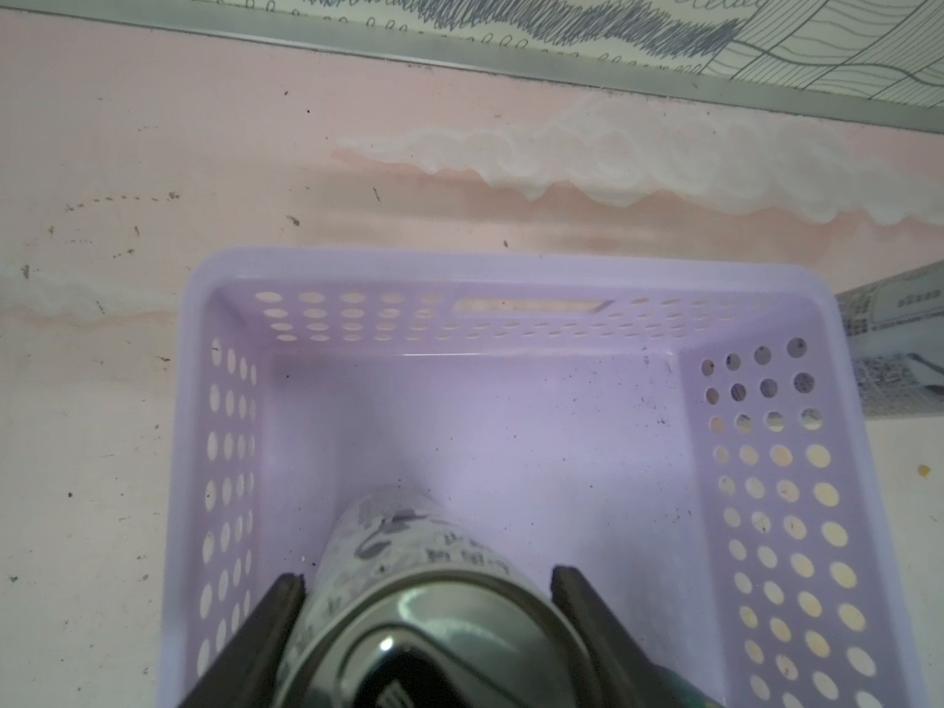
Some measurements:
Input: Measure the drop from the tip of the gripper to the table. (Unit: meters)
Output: 0.12 m
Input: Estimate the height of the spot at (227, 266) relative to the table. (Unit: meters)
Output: 0.08 m
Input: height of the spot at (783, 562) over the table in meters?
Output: 0.05 m
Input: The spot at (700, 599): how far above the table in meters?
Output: 0.00 m
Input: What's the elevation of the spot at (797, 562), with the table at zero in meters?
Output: 0.05 m
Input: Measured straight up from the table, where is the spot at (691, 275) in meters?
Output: 0.08 m
